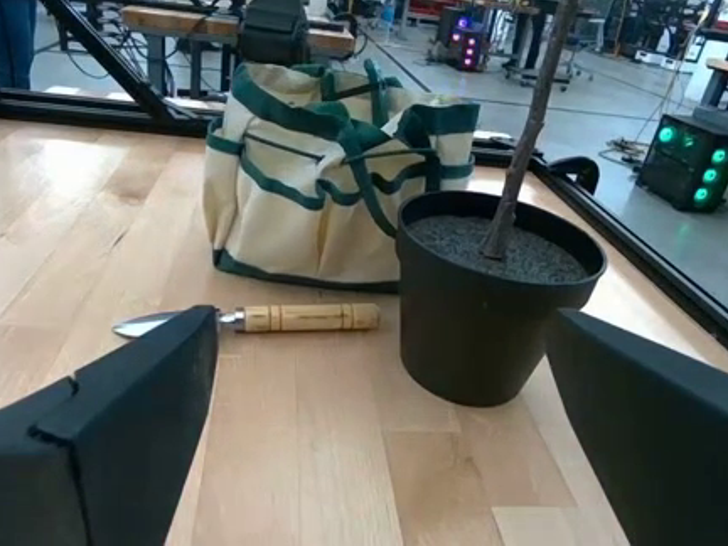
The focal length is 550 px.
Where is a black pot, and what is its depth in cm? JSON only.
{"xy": [472, 312], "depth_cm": 28.6}
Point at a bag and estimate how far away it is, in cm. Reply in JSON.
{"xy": [334, 144], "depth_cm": 35.2}
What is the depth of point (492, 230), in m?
0.315
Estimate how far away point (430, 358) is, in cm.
31.9
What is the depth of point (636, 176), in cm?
348.3
